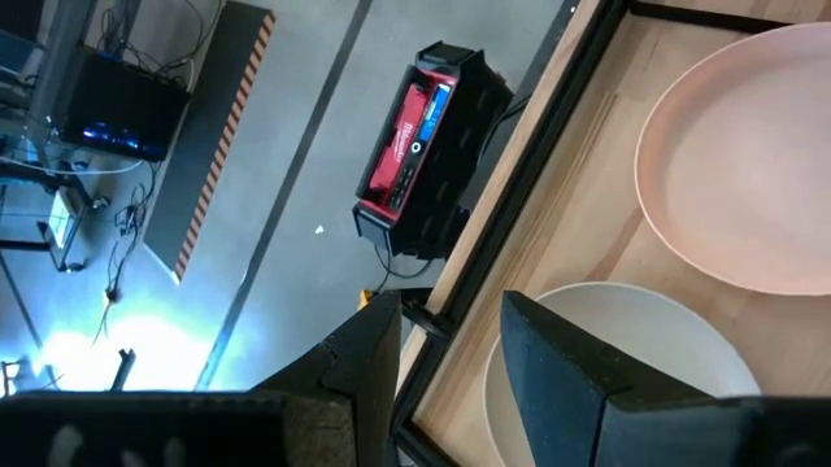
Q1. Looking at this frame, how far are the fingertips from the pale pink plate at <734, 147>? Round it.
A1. I'd put it at 32 centimeters.

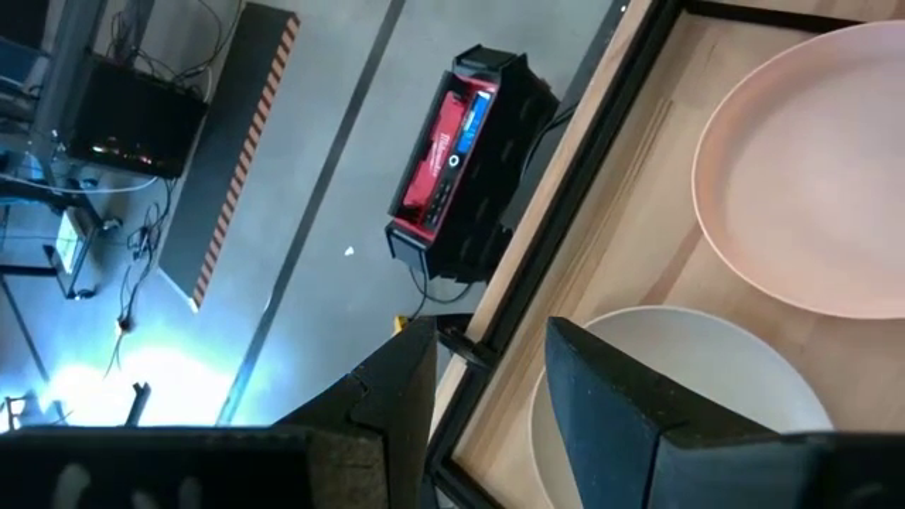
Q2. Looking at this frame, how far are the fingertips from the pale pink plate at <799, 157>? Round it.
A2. I'd put it at 32 centimeters.

